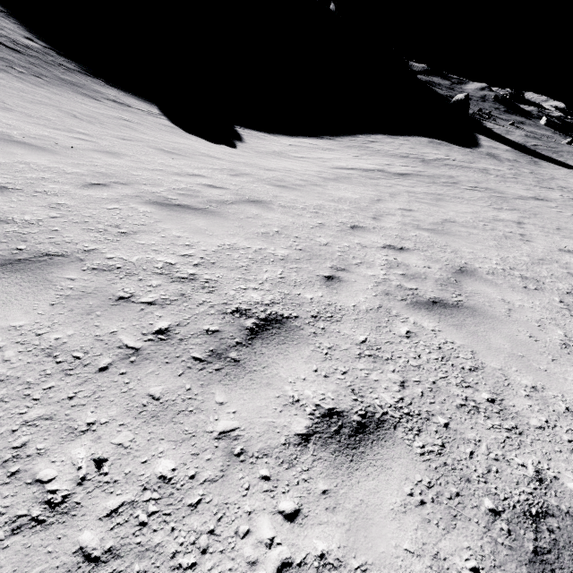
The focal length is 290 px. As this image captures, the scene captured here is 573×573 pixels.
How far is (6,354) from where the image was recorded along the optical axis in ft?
5.71

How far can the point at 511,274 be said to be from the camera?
5246 millimetres

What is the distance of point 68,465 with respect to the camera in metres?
1.38

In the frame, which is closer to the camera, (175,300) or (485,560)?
(485,560)

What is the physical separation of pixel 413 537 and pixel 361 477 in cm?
34

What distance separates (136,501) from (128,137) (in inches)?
447

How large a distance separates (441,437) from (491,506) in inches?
16.2

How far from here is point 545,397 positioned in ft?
8.43

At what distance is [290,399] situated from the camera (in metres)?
1.99

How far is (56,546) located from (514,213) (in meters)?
14.7

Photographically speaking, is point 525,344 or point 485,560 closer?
point 485,560

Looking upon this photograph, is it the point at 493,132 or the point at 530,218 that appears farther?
the point at 493,132

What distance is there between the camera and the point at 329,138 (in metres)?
26.1

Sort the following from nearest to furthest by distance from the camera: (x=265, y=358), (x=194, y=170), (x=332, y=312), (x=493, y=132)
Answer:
1. (x=265, y=358)
2. (x=332, y=312)
3. (x=194, y=170)
4. (x=493, y=132)

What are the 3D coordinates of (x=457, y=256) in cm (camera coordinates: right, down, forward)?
(336, -59, 561)

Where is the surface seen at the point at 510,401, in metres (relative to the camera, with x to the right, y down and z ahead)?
(1.90, 0.97, 2.43)

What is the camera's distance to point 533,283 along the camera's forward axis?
5.02 m

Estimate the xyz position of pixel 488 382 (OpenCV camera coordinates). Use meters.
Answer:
(1.81, 0.86, 2.57)

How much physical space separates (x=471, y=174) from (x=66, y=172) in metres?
23.3

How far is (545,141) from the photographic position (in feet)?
170

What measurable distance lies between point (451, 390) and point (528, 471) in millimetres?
646

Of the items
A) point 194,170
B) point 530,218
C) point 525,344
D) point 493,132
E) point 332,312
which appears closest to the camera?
point 332,312

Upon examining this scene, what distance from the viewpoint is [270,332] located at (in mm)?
2504
